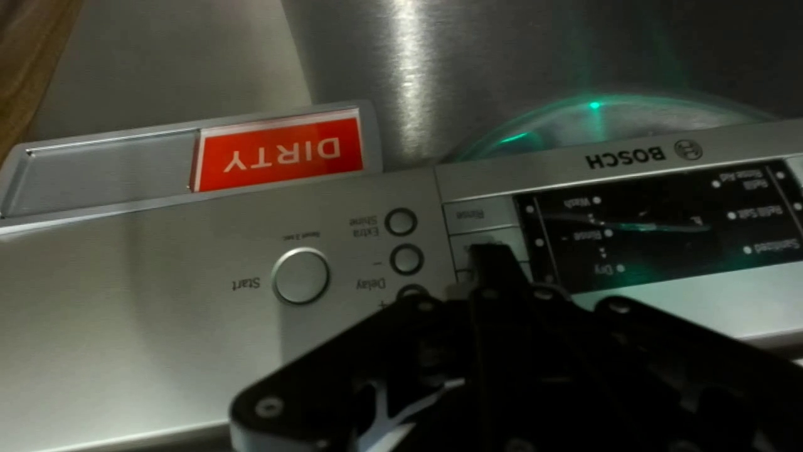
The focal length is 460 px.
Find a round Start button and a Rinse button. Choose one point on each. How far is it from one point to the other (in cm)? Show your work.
Round Start button: pixel (301, 276), depth: about 17.8 cm
Rinse button: pixel (480, 214), depth: about 18.7 cm
Offset in the image plane: about 7.5 cm
Depth offset = 18.7 - 17.8 = 0.9 cm
Total distance = sqrt(offset in the image plane^2 + depth offset^2) = sqrt(7.5^2 + 0.9^2) = 7.6 cm
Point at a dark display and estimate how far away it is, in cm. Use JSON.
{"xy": [665, 226], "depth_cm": 18.5}
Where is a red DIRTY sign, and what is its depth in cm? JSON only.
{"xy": [280, 154], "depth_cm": 21.8}
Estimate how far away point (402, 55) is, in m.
0.26
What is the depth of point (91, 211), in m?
0.20
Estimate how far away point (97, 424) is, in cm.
15.8
